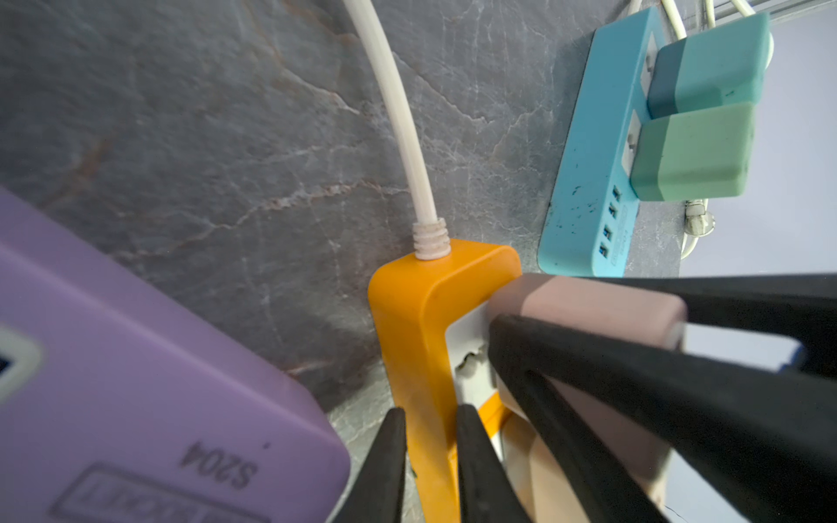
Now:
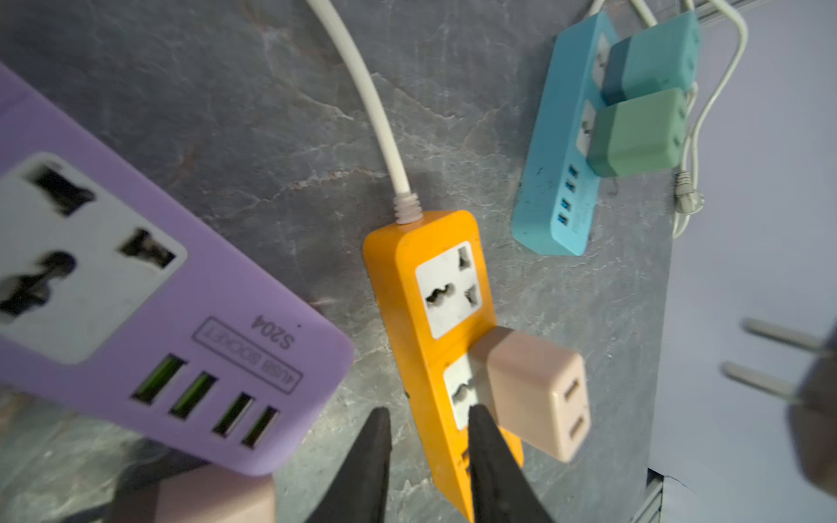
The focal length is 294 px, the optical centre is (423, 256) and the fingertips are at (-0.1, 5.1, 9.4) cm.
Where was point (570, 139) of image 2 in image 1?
[616, 155]
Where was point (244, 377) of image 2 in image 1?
out of view
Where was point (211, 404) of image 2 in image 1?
out of view
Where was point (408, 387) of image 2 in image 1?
[416, 464]
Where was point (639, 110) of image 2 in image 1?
[699, 127]
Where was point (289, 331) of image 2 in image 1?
[249, 458]
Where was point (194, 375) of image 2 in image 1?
out of view
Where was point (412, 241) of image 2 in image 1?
[443, 291]
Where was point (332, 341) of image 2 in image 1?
[320, 454]
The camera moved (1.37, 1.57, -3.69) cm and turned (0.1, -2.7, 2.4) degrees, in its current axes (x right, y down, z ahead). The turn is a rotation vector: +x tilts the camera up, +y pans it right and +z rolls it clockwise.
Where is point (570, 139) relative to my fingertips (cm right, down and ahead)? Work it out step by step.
Same point in image 1: (616, 155)
Lens distortion: small
With the camera's turn undone = (616, 155) rotated by (-0.1, 2.7, -2.4) degrees = (632, 144)
Disparity in x = 632 - 570 = 62 px
Pixels from centre = 632 - 423 = 209 px
Depth = (focal length · move right - pixels from centre · move ahead) / disparity = (294 · 1.37 - 209 · (-3.69)) / 62 = (402.78 - (-771.21)) / 62 = 1173.99 / 62 = 18.9 cm
Right of the camera ≈ 9.5 cm
Down from the camera ≈ -7.1 cm
Offset = (right, down, depth) - fingertips = (9.5, -7.1, 18.9) - (-0.1, 5.1, 9.4) = (9.6, -12.2, 9.5) cm
Between the fingers? no
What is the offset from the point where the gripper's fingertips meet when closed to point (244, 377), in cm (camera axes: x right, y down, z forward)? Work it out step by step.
Same point in image 1: out of view, so can't triangulate
Estimated depth ≈ 9.0 cm
Right of the camera ≈ -5.5 cm
Down from the camera ≈ 3.5 cm
Offset = (right, down, depth) - fingertips = (-5.5, 3.5, 9.0) - (-0.1, 5.1, 9.4) = (-5.4, -1.6, -0.4) cm
Between the fingers? no
